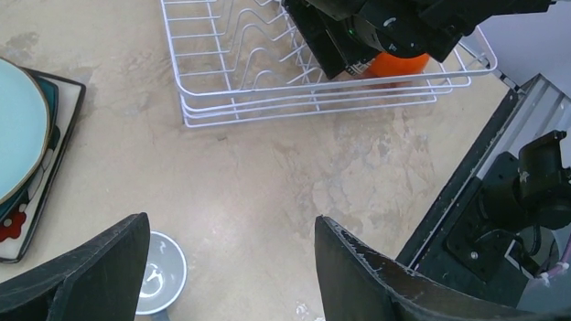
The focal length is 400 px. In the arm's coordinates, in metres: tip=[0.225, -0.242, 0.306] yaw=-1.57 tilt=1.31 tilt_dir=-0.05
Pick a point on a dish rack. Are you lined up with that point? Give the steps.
Dish rack: at (249, 75)
Going straight down, the gripper lands at: (185, 307)
Error right in the picture ≈ 0.063 m
Error up in the picture ≈ 0.299 m
Picture right, in the arm's axes = (cos(yaw), sin(yaw)) = (cos(-1.57), sin(-1.57)) = (0.001, -1.000)
Picture up, in the arm's axes = (-sin(yaw), cos(yaw)) = (1.000, 0.001)
Move = error right × picture right + error up × picture up = 0.063 × (0.001, -1.000) + 0.299 × (1.000, 0.001) = (0.299, -0.063) m
New position = tip + move = (0.225, -0.242) + (0.299, -0.063) = (0.524, -0.305) m
Distance to move = √(0.299² + (-0.063)²) = 0.306 m
Lined up (within 0.02 m)? 0.306 ≥ 0.02, so no
